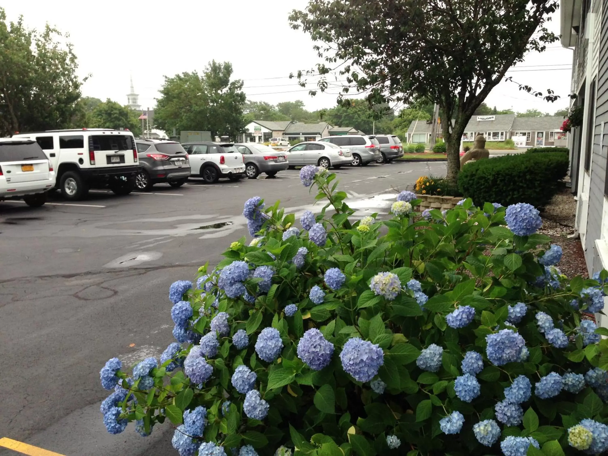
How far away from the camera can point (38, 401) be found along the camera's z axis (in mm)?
3941

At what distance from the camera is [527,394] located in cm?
194

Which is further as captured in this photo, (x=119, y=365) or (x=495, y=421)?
(x=119, y=365)

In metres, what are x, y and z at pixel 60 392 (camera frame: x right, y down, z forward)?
(-1.89, 1.27, 4.07)

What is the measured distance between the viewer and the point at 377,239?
2508mm

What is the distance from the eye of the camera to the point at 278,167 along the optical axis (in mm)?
23031

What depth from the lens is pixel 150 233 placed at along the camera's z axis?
1048 cm

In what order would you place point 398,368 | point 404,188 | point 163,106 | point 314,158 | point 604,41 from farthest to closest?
point 163,106
point 314,158
point 404,188
point 604,41
point 398,368

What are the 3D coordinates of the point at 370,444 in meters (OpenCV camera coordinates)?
(0.26, 0.85, 2.05)

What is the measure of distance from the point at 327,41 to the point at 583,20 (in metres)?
6.57

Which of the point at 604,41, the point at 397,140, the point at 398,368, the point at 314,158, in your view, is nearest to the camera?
the point at 398,368

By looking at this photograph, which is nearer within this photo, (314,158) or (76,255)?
(76,255)

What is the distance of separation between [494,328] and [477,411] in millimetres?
336

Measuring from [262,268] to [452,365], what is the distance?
90 centimetres

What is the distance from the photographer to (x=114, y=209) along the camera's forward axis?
14.0 m

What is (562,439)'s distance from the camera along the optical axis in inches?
76.6

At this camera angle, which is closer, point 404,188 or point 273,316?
point 273,316

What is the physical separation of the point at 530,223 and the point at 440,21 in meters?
11.2

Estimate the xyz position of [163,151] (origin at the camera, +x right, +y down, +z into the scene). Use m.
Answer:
(-4.90, -2.69, 18.33)

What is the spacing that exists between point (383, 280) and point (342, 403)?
0.52m

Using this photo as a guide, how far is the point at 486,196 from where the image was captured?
9367 millimetres

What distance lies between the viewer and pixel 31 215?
13008mm

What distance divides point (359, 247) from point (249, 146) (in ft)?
70.4
